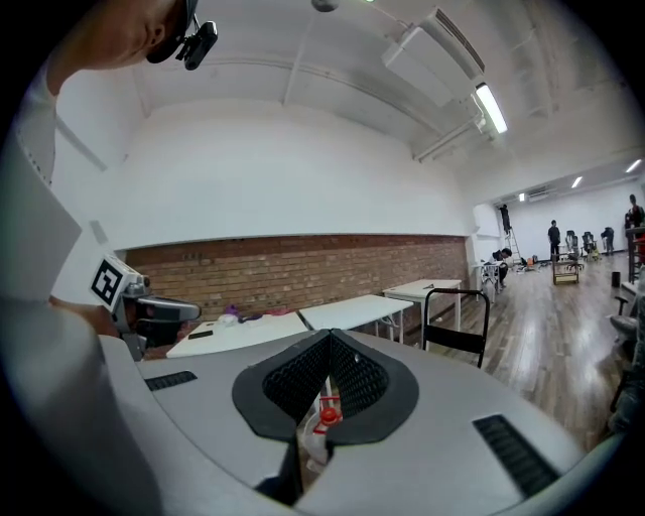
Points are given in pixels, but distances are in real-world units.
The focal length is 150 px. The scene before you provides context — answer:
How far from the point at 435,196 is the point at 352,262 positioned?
2078 millimetres

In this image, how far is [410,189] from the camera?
1.957m

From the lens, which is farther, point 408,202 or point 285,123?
point 408,202

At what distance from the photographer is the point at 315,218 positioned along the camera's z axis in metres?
1.362

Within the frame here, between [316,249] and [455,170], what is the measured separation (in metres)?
4.000

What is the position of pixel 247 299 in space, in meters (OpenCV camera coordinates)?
(-0.690, 0.368, 1.196)

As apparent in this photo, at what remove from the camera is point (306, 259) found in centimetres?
143.4

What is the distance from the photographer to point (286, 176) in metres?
1.291

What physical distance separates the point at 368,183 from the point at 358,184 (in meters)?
0.154

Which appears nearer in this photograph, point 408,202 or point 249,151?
point 249,151

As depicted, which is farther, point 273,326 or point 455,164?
point 455,164

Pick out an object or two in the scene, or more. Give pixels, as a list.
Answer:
- jug [320, 417]

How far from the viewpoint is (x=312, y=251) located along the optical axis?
146.6 centimetres

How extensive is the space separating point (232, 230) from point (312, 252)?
74.2 cm

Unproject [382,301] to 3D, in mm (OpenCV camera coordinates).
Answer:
(488, 399, 1284)

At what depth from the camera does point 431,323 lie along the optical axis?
2016 millimetres

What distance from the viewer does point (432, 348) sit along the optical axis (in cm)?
142.5

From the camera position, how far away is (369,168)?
1688 mm
